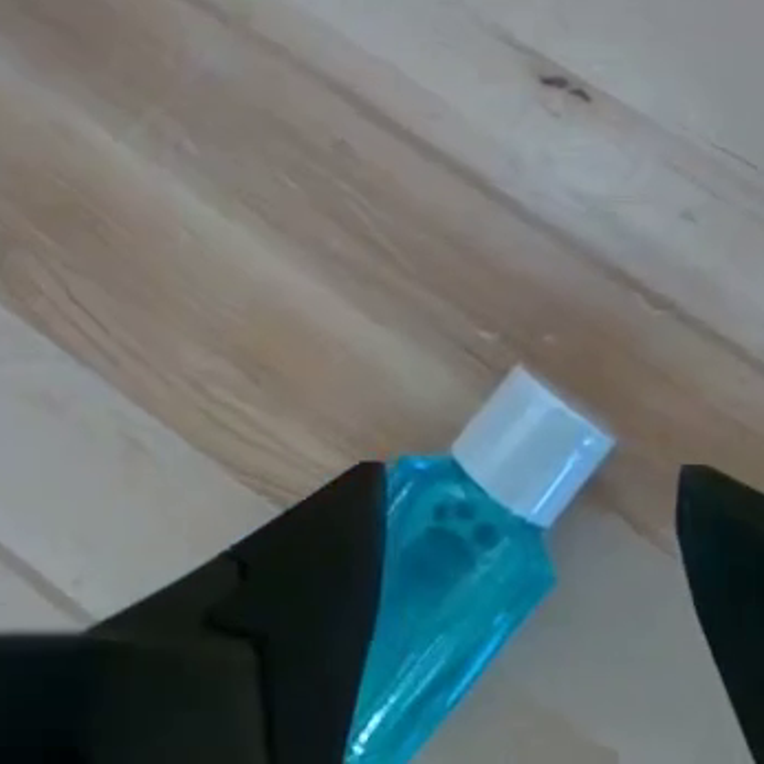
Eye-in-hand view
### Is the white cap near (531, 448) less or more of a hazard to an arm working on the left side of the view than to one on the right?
Less.

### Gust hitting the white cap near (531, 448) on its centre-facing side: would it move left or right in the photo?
Right.

